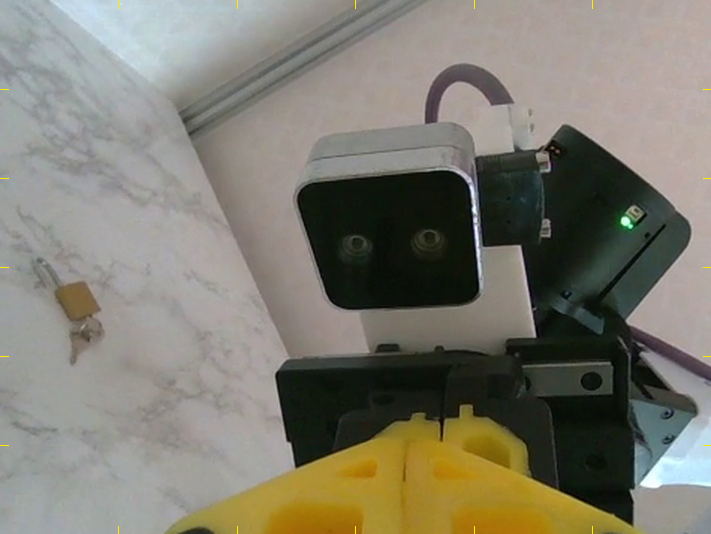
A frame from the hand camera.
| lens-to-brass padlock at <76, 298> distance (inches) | 16.4 |
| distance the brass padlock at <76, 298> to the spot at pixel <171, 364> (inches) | 4.4 |
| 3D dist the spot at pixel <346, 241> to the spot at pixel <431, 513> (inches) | 3.4 |
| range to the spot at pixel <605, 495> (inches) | 6.4 |
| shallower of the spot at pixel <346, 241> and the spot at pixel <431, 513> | spot at pixel <431, 513> |
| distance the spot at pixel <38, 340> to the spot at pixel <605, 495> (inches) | 13.4 |
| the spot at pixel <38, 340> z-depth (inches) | 14.6 |
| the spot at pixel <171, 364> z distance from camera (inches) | 19.7 |
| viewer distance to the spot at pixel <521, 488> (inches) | 2.8 |
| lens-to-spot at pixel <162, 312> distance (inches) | 21.1 |
